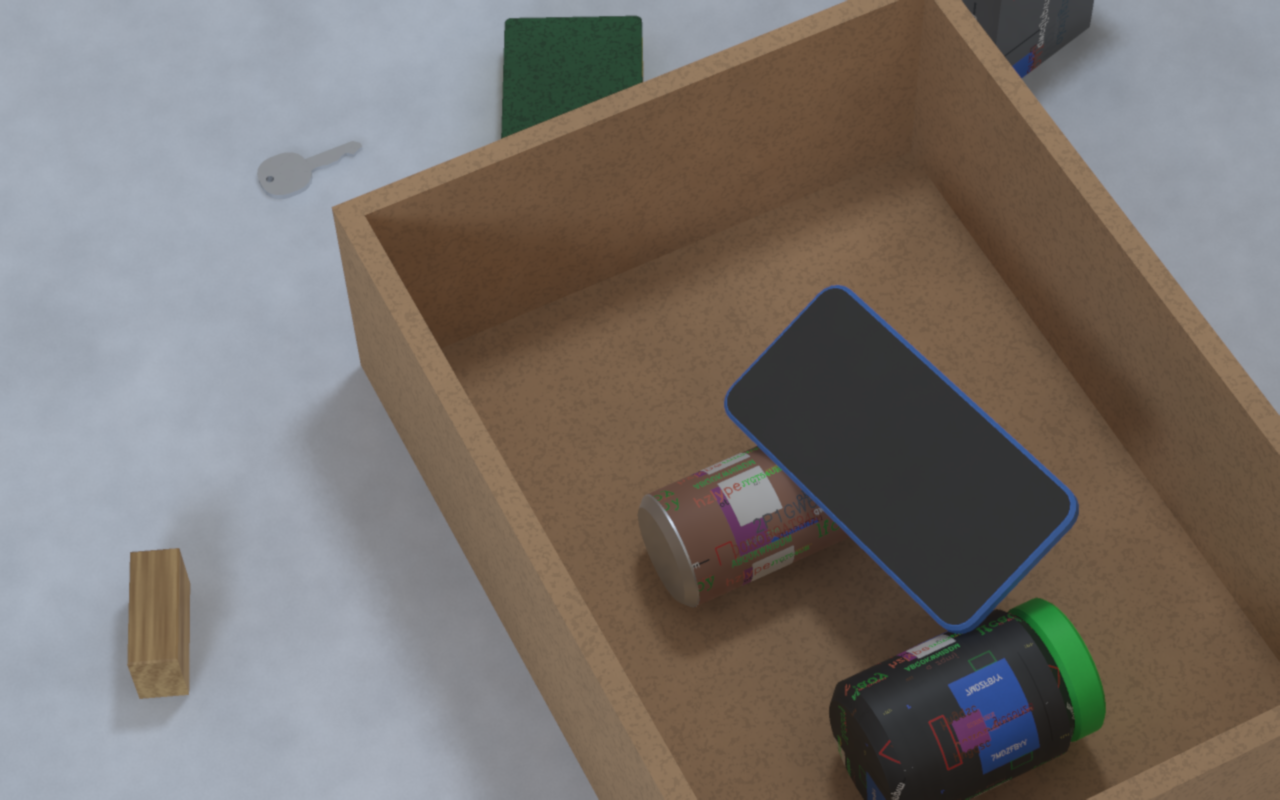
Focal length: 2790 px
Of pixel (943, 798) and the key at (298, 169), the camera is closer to pixel (943, 798).
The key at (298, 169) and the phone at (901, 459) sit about 1.2 ft from each other.
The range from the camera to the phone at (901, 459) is 3.9 ft.
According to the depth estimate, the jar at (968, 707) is 3.7 ft from the camera.
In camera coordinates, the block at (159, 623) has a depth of 3.9 ft.
